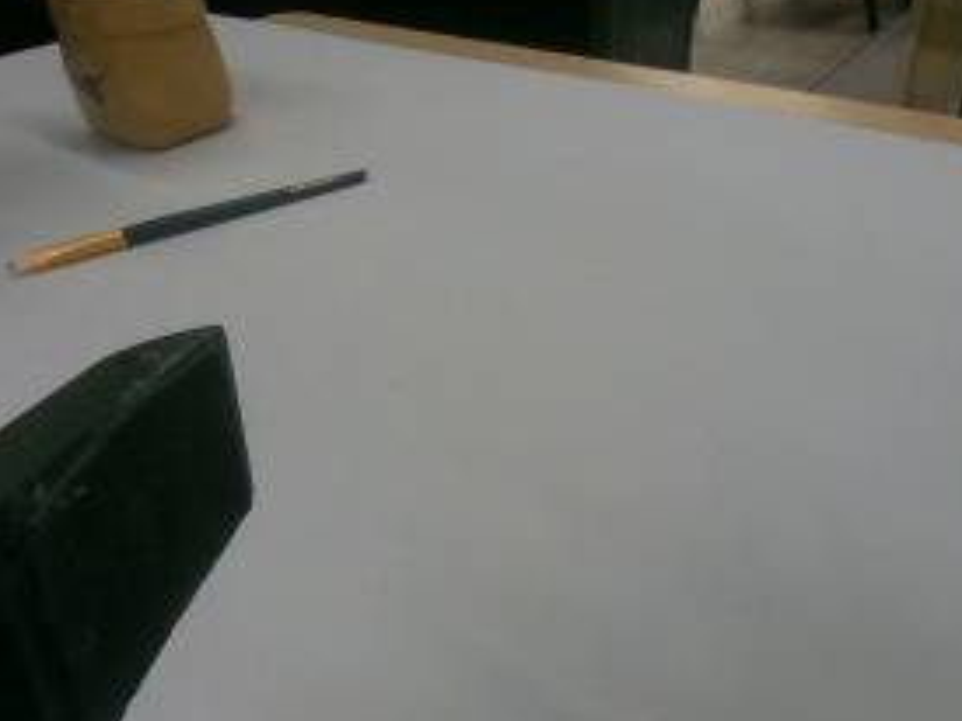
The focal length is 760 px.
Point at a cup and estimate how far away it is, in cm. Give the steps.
Location: (141, 47)
Edge pixels: (67, 75), (206, 30)
Size in pixels = √((206 − 67)² + (75 − 30)²) = 146 px
Actual size ≈ 7.5 cm
Depth = focal length × actual size / size in pixels = 760 × 7.5 / 146 = 39.0 cm
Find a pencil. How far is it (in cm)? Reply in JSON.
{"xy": [43, 257], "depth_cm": 30.4}
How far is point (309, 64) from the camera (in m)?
0.52
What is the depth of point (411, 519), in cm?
19.9
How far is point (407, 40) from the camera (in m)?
0.63
